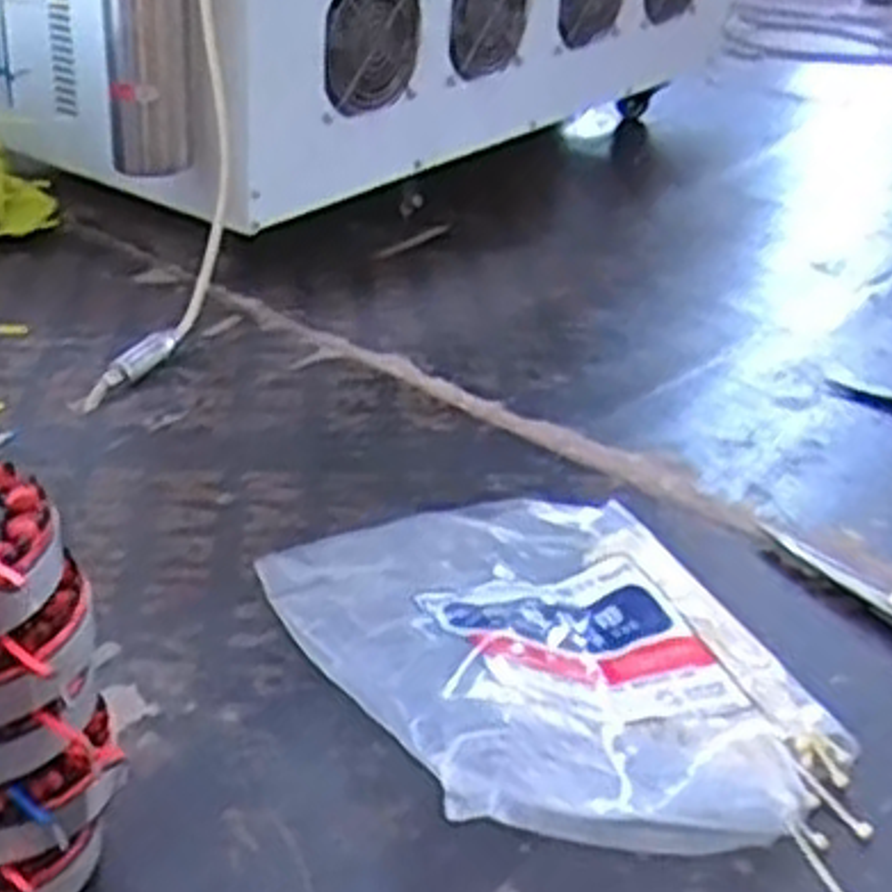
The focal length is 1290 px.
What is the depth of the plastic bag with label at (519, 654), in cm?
58.2
